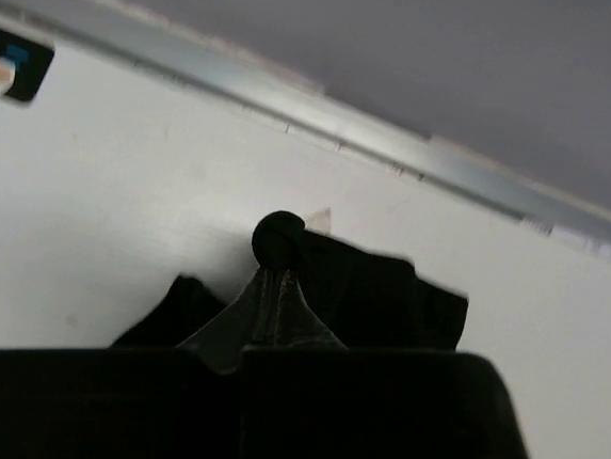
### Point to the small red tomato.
This photo doesn't show any small red tomato.

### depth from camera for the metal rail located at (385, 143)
Relative to the camera, the metal rail located at (385, 143) sits at a depth of 23.7 centimetres.

